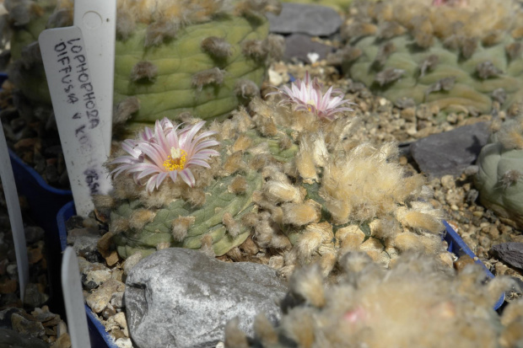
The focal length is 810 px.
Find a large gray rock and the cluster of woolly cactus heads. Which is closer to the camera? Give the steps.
Large gray rock: pixel (450, 150), depth ≈ 41.7 cm
Cluster of woolly cactus heads: pixel (277, 190), depth ≈ 31.3 cm
Depths: 31.3 < 41.7
Answer: cluster of woolly cactus heads
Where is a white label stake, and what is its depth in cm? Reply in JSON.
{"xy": [76, 113], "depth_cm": 34.2}
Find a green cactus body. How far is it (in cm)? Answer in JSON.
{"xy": [184, 69], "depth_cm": 36.9}
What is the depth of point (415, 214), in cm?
31.0
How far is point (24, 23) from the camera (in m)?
0.39
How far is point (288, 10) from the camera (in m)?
0.55
